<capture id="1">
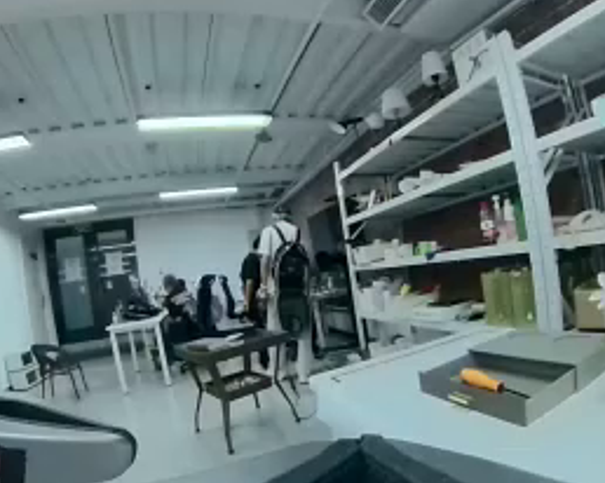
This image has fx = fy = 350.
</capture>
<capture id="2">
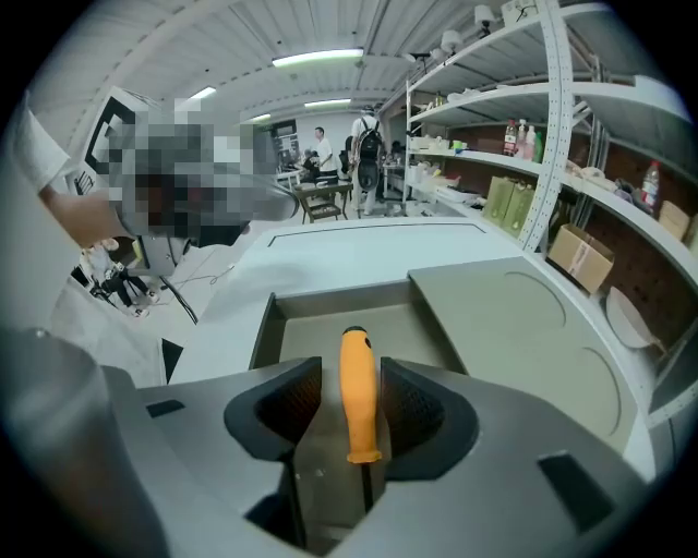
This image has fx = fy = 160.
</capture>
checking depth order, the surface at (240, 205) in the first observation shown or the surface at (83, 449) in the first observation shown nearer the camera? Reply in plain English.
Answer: The surface at (83, 449) in the first observation shown, by the look of it.
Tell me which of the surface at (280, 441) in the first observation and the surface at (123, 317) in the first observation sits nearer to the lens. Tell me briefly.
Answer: the surface at (280, 441) in the first observation
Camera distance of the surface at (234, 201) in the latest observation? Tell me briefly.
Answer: Estimated at 0.10 metres.
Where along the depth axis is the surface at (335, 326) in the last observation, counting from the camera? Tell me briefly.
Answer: Around 0.16 metres.
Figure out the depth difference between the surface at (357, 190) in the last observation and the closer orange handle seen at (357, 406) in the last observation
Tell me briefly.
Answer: It's 2.46 metres farther away.
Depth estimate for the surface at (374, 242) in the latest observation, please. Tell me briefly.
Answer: It's about 0.31 metres away.
